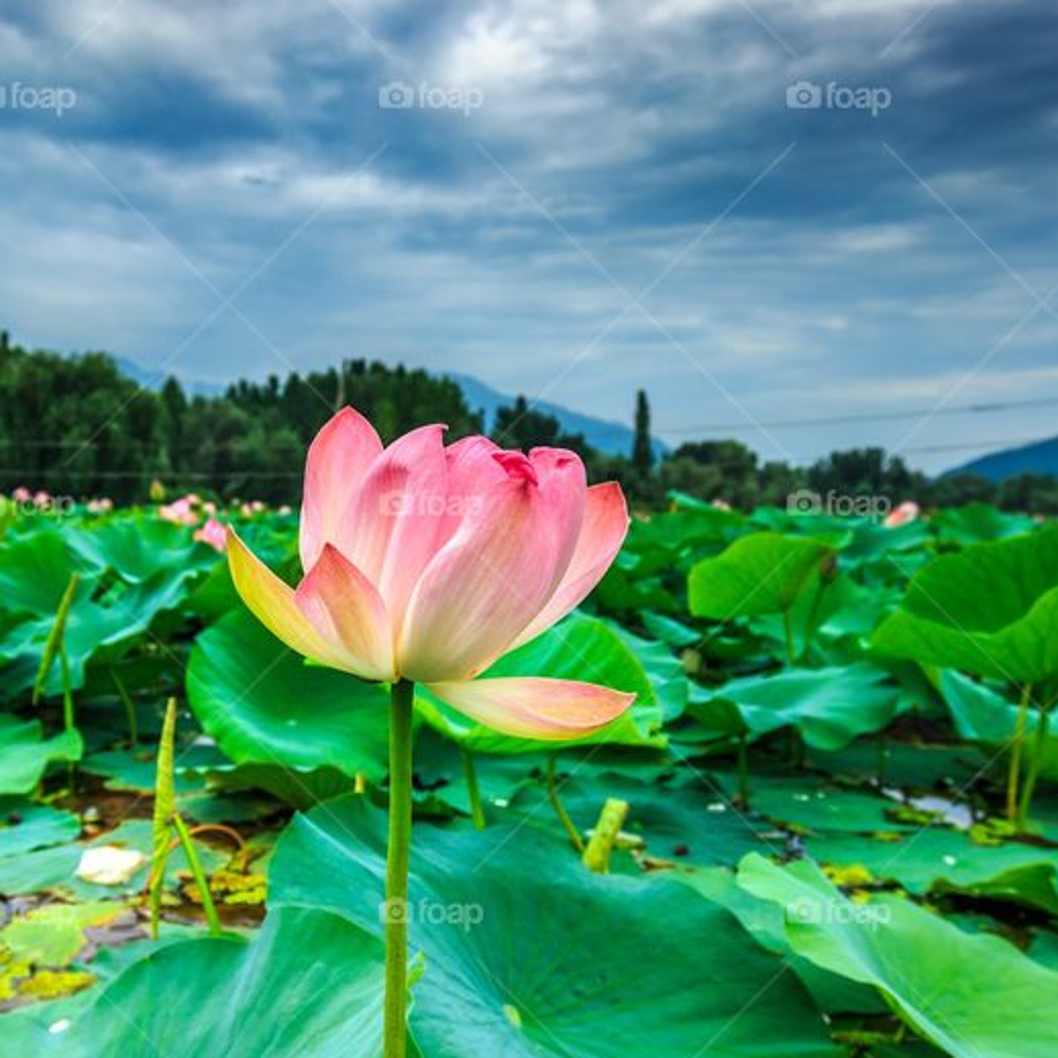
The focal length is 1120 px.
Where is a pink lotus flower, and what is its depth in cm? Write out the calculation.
Position in the image: (445, 567)
Opposite edges: (229, 535), (632, 698)
Size in the image = √((632 - 229)² + (698 - 535)²) = 435 px
Real size ≈ 23.2 cm
Distance from the camera = focal length × real size / size in the image = 1120 × 23.2 / 435 = 59.7 cm
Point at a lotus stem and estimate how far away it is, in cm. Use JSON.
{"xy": [396, 928], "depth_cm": 59.5}
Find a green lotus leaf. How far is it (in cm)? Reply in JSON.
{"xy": [551, 989], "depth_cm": 64.6}
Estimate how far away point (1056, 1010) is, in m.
0.653
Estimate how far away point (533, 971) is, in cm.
64.8
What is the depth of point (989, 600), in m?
0.770
